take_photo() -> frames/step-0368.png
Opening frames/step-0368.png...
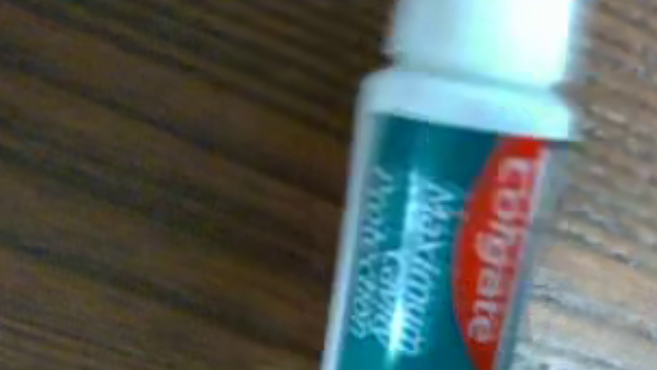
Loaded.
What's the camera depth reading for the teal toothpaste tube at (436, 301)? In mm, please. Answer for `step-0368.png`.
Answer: about 72 mm
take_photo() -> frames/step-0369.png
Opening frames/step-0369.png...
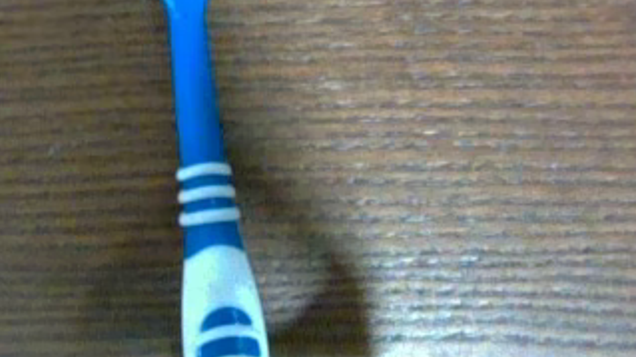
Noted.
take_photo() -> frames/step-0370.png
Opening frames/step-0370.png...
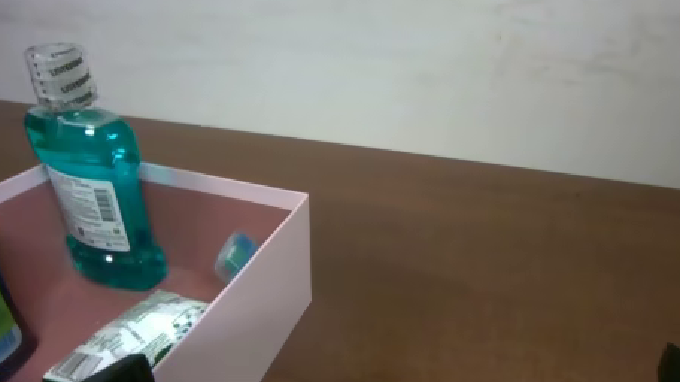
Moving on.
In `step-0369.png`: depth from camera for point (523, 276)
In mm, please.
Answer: about 121 mm
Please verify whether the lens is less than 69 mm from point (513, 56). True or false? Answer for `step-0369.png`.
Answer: false
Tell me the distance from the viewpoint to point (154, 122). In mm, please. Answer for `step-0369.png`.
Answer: about 104 mm
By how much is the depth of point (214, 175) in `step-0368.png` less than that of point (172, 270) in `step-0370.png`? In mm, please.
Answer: 313 mm
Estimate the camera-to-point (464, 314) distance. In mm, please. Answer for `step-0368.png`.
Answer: about 72 mm
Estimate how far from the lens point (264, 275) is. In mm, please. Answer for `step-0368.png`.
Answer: about 90 mm
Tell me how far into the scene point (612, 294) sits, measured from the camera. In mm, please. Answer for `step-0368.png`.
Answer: about 92 mm
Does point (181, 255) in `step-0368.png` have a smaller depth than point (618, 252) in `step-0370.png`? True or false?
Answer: true
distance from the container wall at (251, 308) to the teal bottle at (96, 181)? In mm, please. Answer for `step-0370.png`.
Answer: about 143 mm
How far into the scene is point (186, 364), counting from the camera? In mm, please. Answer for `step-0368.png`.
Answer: about 91 mm
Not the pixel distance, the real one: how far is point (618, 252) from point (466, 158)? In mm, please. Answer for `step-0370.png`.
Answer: about 226 mm
